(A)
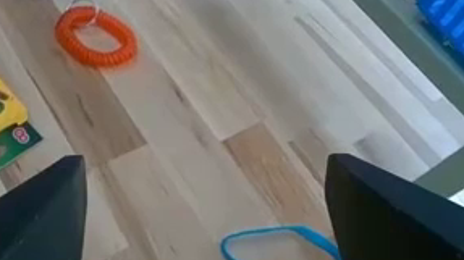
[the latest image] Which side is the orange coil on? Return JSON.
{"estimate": "left"}
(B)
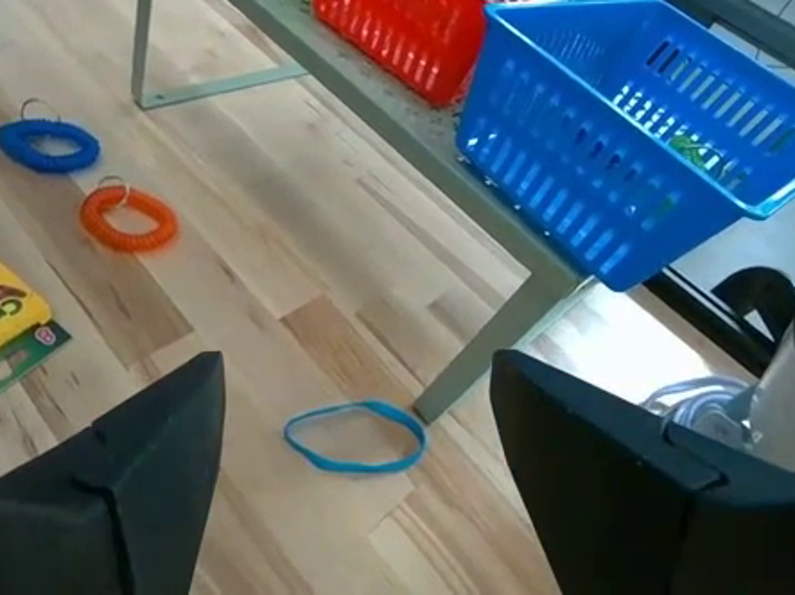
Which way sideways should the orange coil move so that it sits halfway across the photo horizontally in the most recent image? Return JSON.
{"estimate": "right"}
